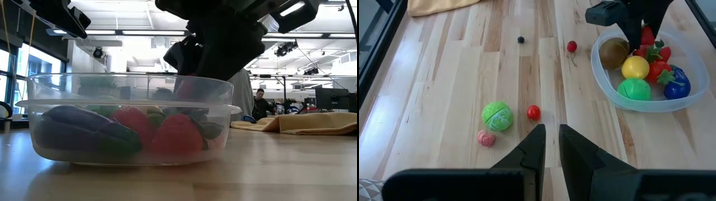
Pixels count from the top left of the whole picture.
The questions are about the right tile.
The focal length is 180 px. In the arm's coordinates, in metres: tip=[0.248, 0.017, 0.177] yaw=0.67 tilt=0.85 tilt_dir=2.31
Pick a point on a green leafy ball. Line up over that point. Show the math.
Green leafy ball: at (496, 117)
Going straight down, the gripper lands at: (556, 174)
Offset right in the image ≈ -0.087 m
Offset up in the image ≈ 0.079 m
Image right, in the arm's axes = (cos(yaw), sin(yaw)) = (cos(0.67), sin(0.67)) = (0.784, 0.621)
Image up, in the arm's axes = (-sin(yaw), cos(yaw)) = (-0.621, 0.784)
Move = offset right · image right + offset up · image up = -0.087 · (0.784, 0.621) + 0.079 · (-0.621, 0.784) = (-0.117, 0.008) m
New position = tip + move = (0.248, 0.017) + (-0.117, 0.008) = (0.131, 0.025) m
Distance to move = √((-0.117)² + 0.008²) = 0.117 m
Already lined up (within 0.02 m)? 0.117 ≥ 0.02, so no
